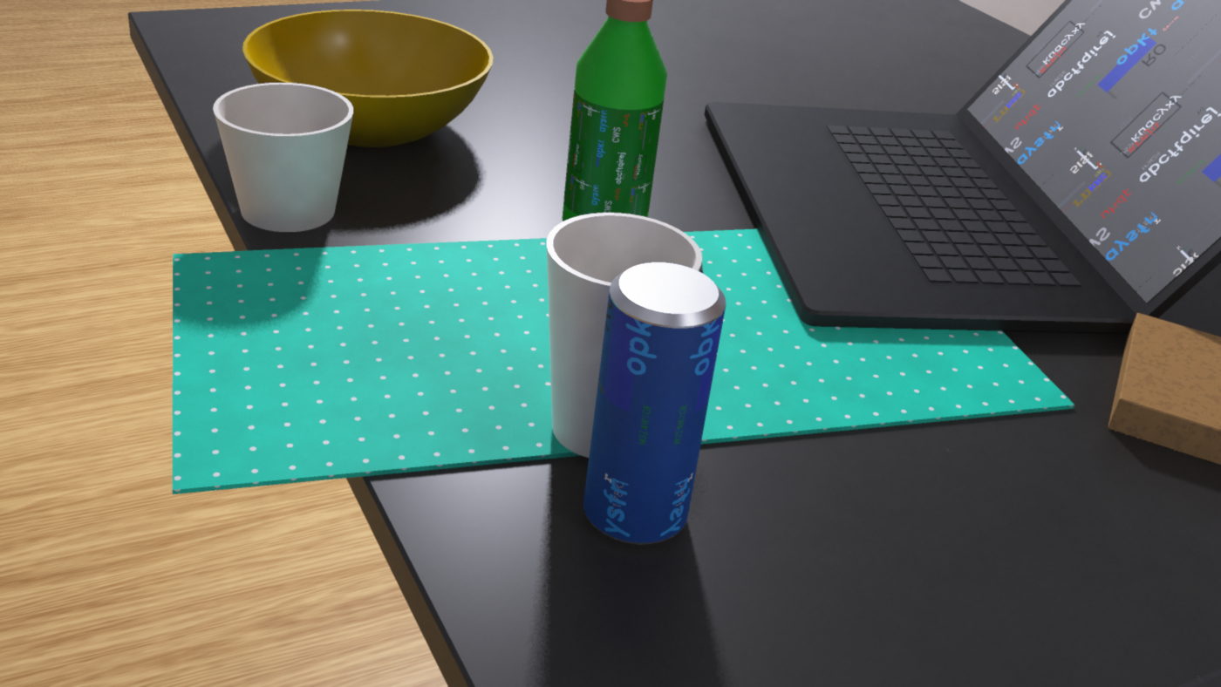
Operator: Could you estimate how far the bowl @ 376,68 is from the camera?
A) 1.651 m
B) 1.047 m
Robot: B) 1.047 m
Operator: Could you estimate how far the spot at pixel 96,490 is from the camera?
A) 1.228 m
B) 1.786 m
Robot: B) 1.786 m
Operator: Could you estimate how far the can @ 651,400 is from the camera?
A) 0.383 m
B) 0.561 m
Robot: B) 0.561 m
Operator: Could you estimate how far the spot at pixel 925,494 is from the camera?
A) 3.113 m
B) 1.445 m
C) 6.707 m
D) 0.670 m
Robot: D) 0.670 m
